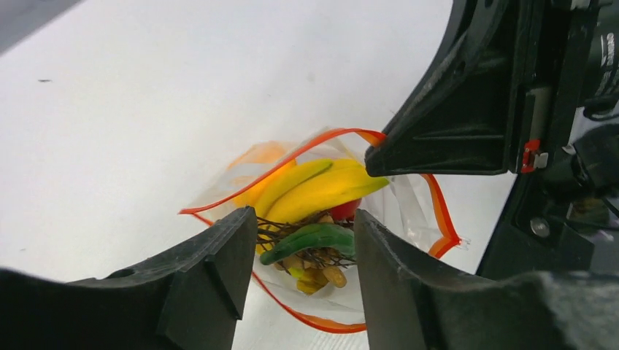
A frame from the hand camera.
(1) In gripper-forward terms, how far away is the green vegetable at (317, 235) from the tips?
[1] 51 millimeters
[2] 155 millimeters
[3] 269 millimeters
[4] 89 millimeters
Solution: 1
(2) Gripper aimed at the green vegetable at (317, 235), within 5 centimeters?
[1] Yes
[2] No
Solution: 2
